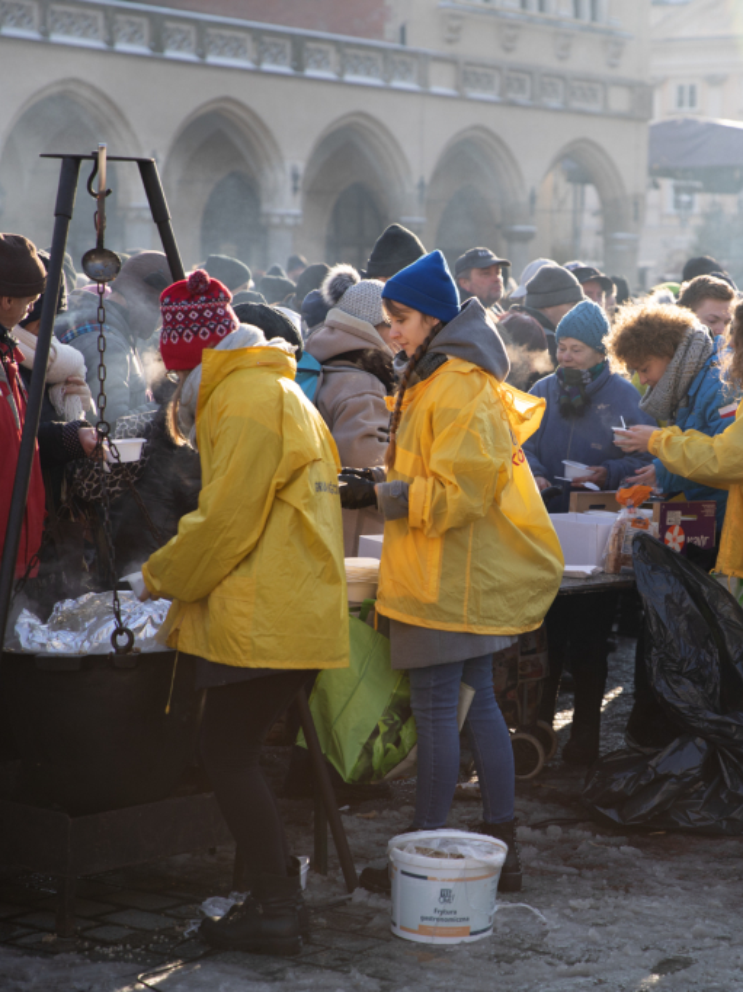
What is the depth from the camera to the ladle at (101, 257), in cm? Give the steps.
Edge pixels: (97, 150), (115, 277)
Actual size across the view ≈ 35.5 cm
Size in the image = √((115 − 97)² + (277 − 150)²) = 128 px
Focal length ≈ 1380 px
Distance from the camera = focal length × actual size / size in the image = 1380 × 35.5 / 128 = 382.7 cm
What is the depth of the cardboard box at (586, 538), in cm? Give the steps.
Edge pixels: (548, 517), (616, 517)
Actual size across the view ≈ 24.6 cm
Size in the image = 616 − 548 = 68 px
Distance from the camera = focal length × actual size / size in the image = 1380 × 24.6 / 68 = 499.2 cm
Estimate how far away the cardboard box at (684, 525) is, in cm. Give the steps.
Edge pixels: (652, 528), (716, 528)
Actual size across the view ≈ 23.5 cm
Size in the image = 716 − 652 = 64 px
Distance from the camera = focal length × actual size / size in the image = 1380 × 23.5 / 64 = 506.7 cm
